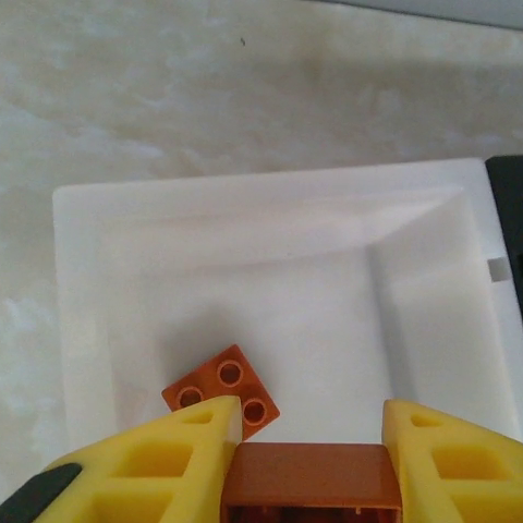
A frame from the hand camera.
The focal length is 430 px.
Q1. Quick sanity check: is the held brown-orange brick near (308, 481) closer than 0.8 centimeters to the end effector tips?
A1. No

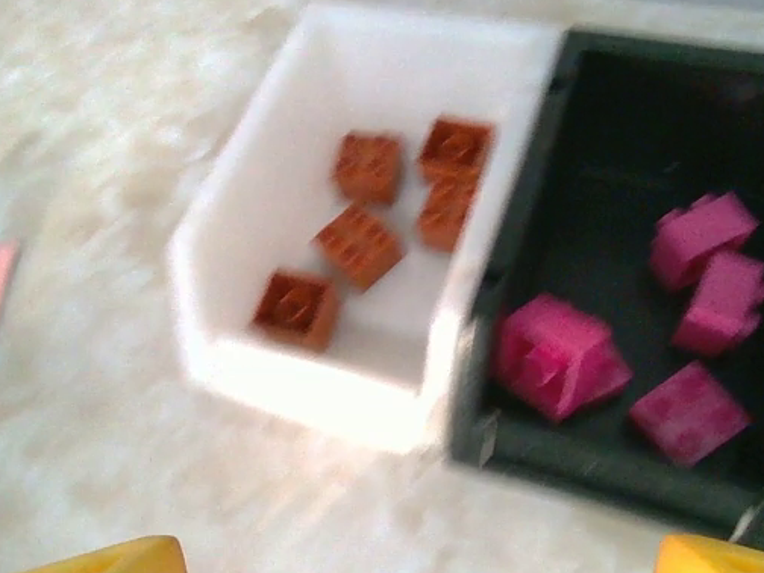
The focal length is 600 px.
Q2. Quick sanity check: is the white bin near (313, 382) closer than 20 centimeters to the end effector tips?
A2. Yes

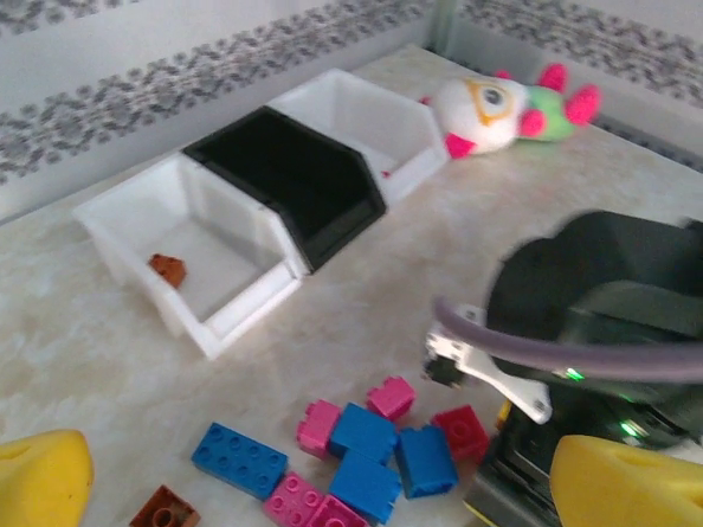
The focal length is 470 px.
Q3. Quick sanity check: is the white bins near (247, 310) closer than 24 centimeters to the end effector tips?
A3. No

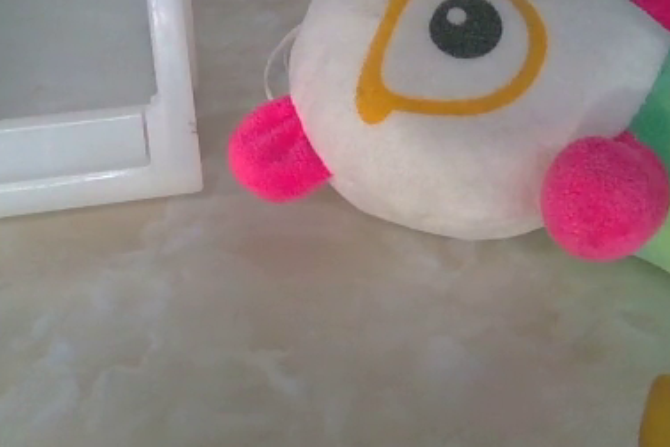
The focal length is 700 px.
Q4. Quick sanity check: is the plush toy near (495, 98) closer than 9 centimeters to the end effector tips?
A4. No

